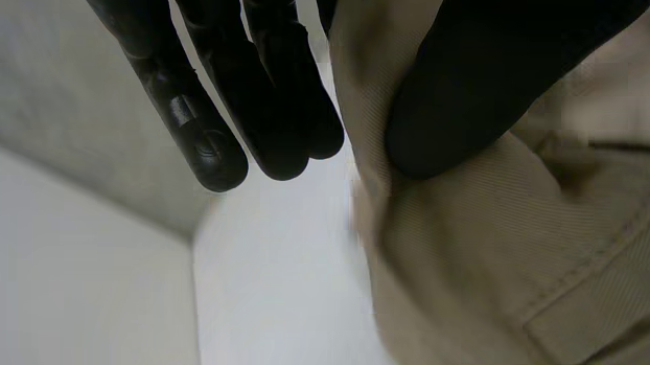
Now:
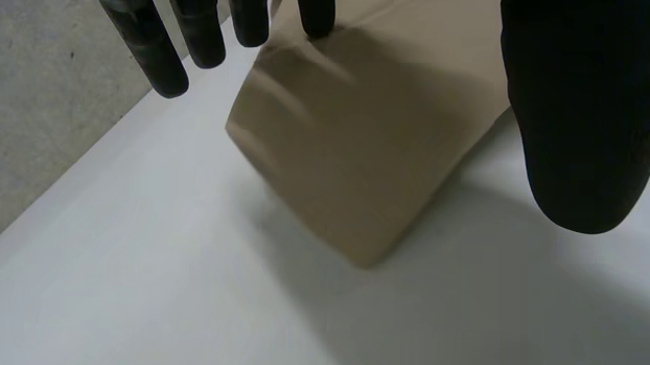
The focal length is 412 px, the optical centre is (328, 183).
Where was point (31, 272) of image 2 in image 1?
[276, 214]
